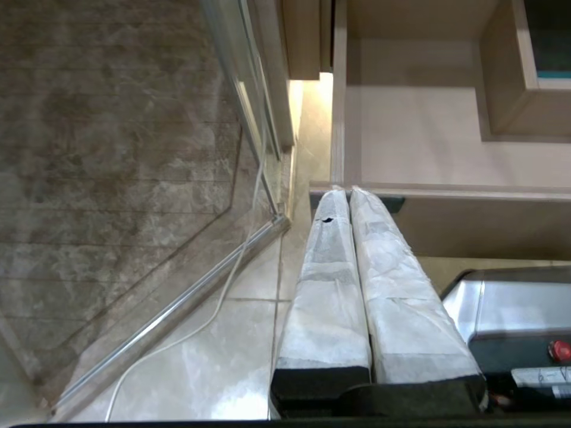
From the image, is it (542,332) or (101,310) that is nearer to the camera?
(542,332)

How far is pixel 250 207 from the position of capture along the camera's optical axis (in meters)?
0.889

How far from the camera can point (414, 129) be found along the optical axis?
643 millimetres

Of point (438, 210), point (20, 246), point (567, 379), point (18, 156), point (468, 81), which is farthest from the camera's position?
point (18, 156)

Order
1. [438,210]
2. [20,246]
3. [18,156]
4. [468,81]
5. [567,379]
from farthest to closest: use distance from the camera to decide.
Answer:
[18,156]
[20,246]
[468,81]
[567,379]
[438,210]

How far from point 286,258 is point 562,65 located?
26.44 inches

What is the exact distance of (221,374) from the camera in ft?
2.498

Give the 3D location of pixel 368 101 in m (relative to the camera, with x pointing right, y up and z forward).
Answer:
(0.143, 0.195, 0.672)

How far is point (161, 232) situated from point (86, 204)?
18.7cm

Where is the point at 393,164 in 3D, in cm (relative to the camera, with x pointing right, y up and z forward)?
(17.4, 8.0, 62.4)

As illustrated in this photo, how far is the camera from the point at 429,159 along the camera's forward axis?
62.1 cm

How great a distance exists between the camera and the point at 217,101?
0.999m

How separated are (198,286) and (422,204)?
523mm

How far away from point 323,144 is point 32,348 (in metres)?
0.744

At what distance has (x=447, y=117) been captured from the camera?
0.646 metres

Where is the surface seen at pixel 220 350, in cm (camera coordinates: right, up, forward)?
(-13.1, -27.4, 77.8)

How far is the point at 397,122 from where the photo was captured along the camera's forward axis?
25.67 inches

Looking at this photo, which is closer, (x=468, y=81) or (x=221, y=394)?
(x=468, y=81)

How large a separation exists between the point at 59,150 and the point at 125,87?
22.5 cm

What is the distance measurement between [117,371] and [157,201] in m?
0.357

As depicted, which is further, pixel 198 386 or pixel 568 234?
pixel 198 386

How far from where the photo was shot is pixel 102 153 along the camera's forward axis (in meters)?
0.947

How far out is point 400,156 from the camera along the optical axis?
628 mm
